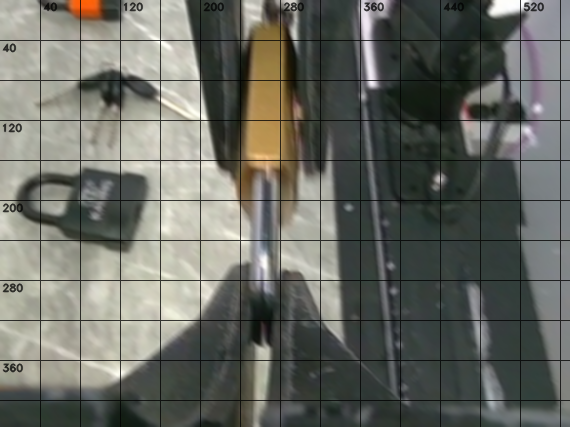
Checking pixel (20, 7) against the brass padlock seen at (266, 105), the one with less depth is the brass padlock seen at (266, 105).
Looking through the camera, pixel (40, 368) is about 42.0 centimetres away.
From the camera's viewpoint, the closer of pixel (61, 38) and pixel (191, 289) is pixel (191, 289).
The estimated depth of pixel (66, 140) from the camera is 50.5 centimetres.
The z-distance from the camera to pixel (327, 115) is 13.4 centimetres.
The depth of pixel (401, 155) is 53.5 centimetres.
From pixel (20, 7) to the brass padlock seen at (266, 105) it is 52.1 centimetres.
